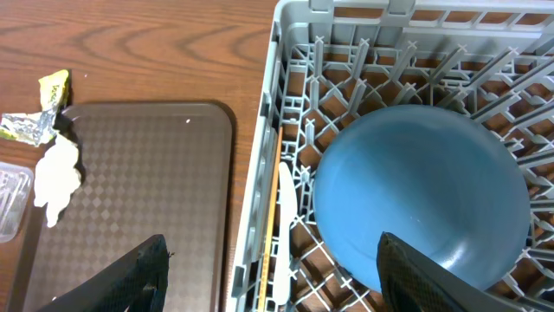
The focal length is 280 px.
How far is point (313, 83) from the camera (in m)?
0.335
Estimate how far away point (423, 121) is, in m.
0.253
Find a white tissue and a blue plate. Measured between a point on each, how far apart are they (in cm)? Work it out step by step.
White tissue: pixel (56, 173), depth ≈ 41.4 cm
Blue plate: pixel (420, 177), depth ≈ 24.1 cm
Difference across the image ≈ 44.9 cm
Depth difference = 41.4 - 24.1 = 17.3 cm
Distance = √(difference across the image² + depth difference²) = √(44.9² + 17.3²) = 48.1 cm
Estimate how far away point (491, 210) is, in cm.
22.0
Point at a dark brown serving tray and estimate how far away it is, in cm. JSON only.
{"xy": [157, 152], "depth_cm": 42.1}
